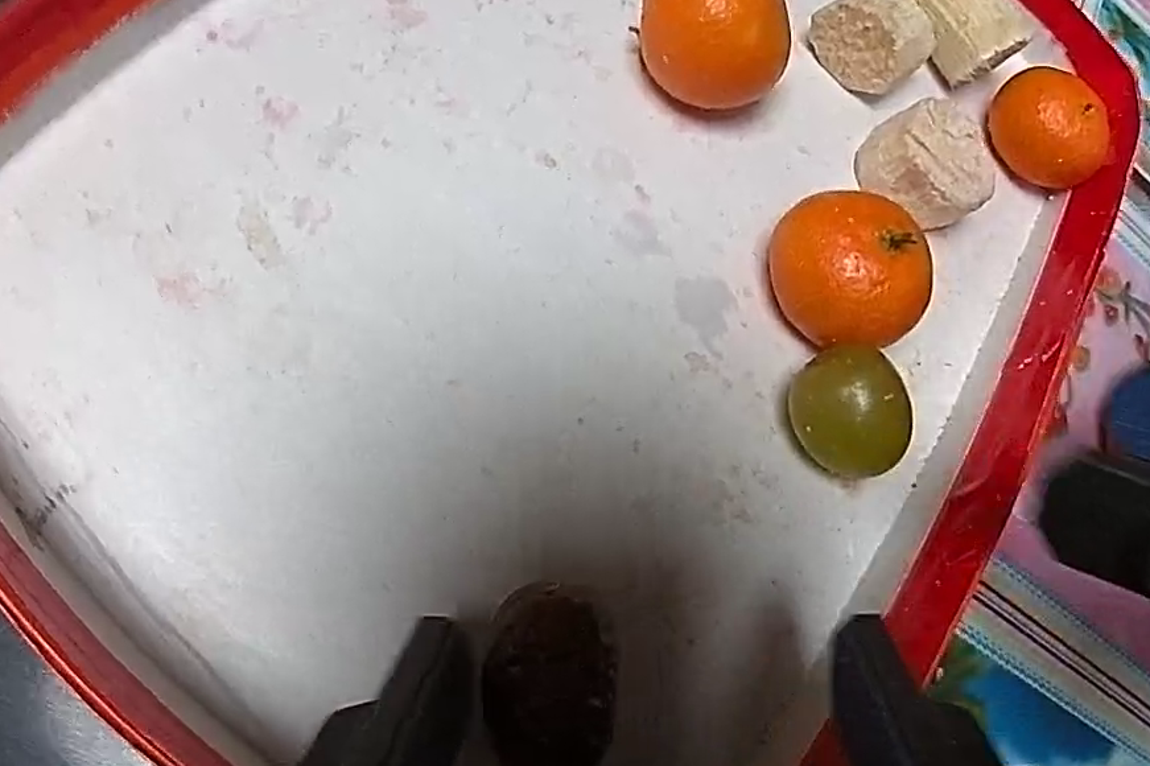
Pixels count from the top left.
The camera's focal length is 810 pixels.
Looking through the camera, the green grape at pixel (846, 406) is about 15cm away.
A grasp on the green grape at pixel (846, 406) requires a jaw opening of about 2cm.
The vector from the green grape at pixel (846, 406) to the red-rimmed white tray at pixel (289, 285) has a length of 11cm.
